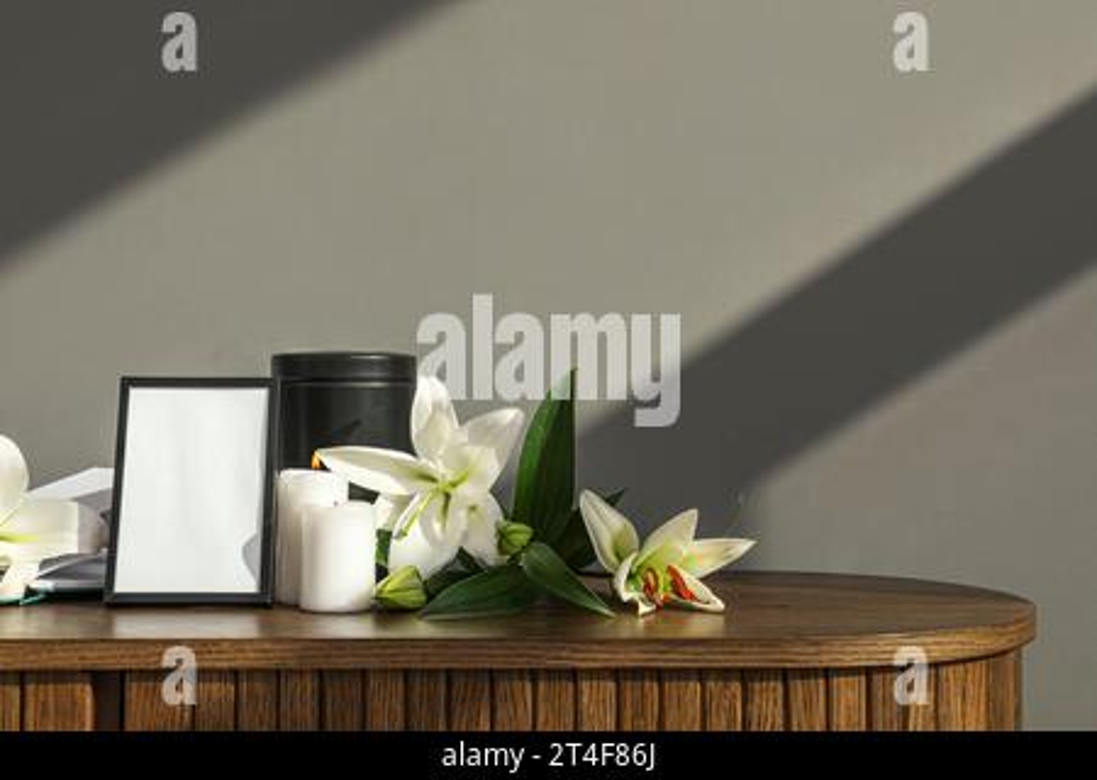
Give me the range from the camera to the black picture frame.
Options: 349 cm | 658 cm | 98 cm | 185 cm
185 cm
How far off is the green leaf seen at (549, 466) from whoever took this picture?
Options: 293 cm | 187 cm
187 cm
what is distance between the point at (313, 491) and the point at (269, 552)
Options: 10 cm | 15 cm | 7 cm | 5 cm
7 cm
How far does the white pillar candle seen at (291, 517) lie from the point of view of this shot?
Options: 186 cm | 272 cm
186 cm
